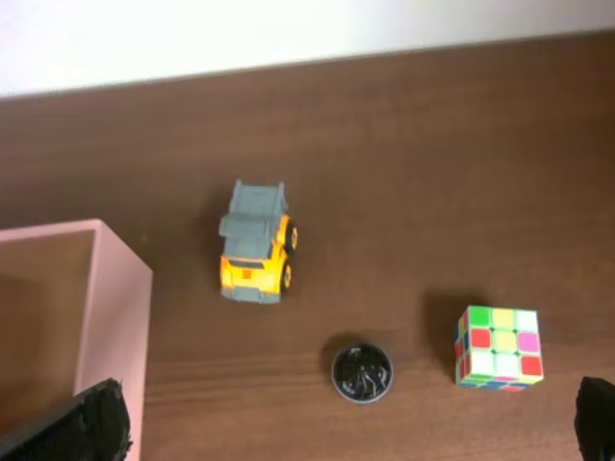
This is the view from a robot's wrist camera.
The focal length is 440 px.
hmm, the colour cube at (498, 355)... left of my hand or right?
To reach the colour cube at (498, 355), the hand has to go right.
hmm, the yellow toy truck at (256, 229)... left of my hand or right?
To reach the yellow toy truck at (256, 229), the hand has to go left.
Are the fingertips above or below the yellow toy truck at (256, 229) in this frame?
The fingertips appear below the yellow toy truck at (256, 229) in the frame.
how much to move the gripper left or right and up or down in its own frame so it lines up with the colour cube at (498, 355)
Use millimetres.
In gripper coordinates, pointing the fingers straight at the colour cube at (498, 355) calls for a shift of 124 mm to the right and 152 mm down.
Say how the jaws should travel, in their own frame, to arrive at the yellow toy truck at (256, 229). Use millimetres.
In the end effector's frame, the offset from the fingertips to the yellow toy truck at (256, 229) is 74 mm to the left, 77 mm down and 282 mm forward.
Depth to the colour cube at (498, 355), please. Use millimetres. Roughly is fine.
Seen from the camera, the colour cube at (498, 355) lies at a depth of 345 mm.
